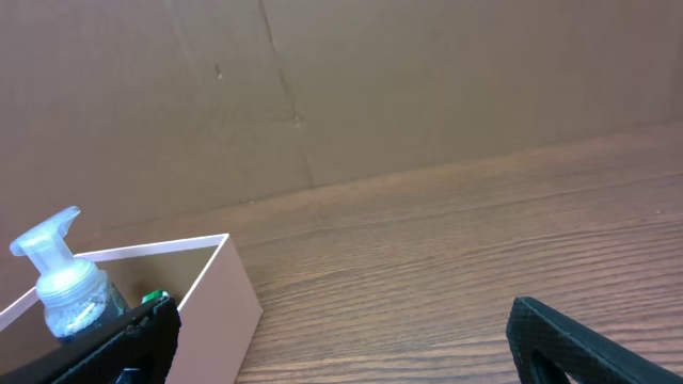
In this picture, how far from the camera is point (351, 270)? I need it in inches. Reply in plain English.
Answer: The camera is separated from point (351, 270) by 16 inches.
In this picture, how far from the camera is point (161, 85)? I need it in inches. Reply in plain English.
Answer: The camera is separated from point (161, 85) by 22 inches.
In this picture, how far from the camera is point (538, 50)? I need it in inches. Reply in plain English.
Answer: The camera is separated from point (538, 50) by 21 inches.
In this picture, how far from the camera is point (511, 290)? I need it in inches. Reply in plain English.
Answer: The camera is separated from point (511, 290) by 13 inches.
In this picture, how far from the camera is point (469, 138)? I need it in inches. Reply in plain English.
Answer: The camera is separated from point (469, 138) by 23 inches.
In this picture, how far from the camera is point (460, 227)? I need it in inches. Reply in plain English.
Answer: The camera is separated from point (460, 227) by 17 inches.
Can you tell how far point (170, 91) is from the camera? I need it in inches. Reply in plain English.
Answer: Point (170, 91) sits 23 inches from the camera.
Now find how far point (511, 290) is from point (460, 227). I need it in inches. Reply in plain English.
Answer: Measured in 3D, the distance from point (460, 227) to point (511, 290) is 5 inches.
